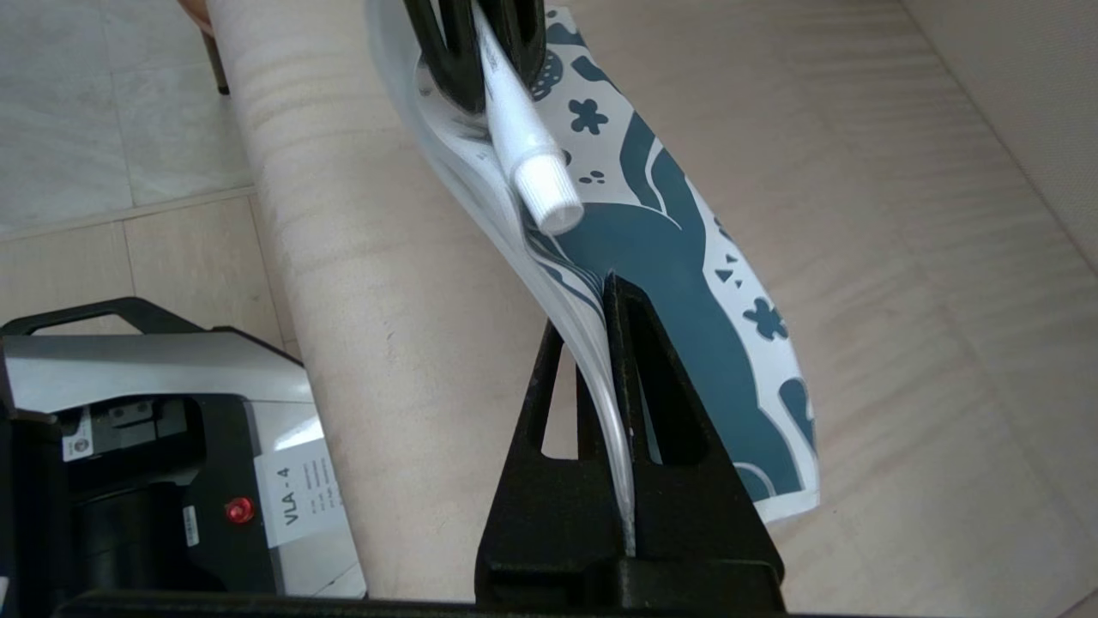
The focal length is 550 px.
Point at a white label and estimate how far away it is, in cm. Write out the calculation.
Location: (295, 475)
Edges: (284, 449), (308, 535)
Size in pixels = √((308 − 284)² + (535 − 449)²) = 89 px
Actual size ≈ 10.3 cm
Distance = focal length × actual size ÷ size in pixels = 550 × 10.3 ÷ 89 = 63.7 cm
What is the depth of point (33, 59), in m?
1.095
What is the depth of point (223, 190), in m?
1.039
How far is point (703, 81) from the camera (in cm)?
26.5
